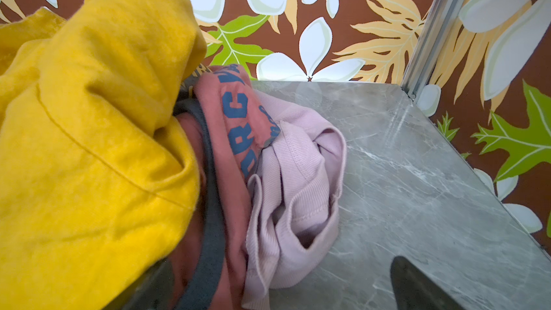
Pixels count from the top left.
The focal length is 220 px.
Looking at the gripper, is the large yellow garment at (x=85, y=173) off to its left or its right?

left

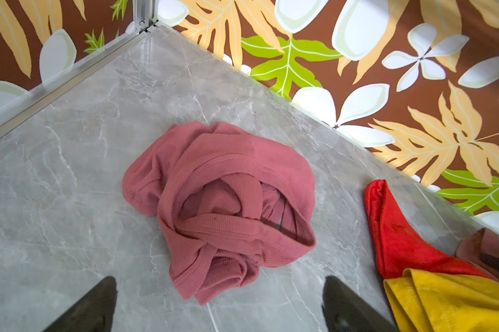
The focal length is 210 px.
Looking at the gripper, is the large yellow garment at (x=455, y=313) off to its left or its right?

right

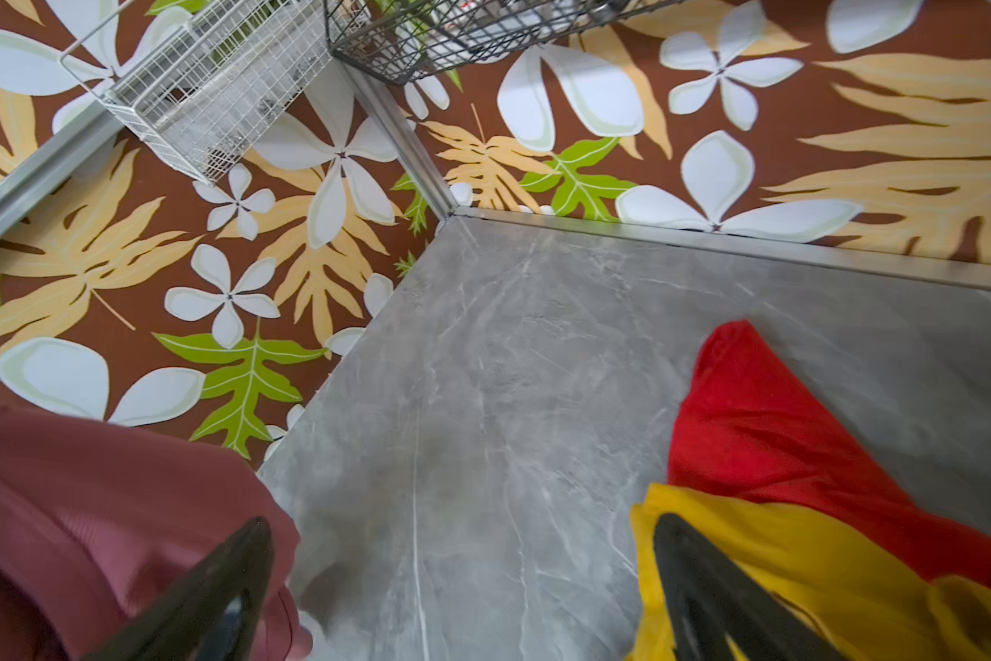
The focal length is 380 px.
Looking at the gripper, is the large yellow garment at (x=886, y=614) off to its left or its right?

right

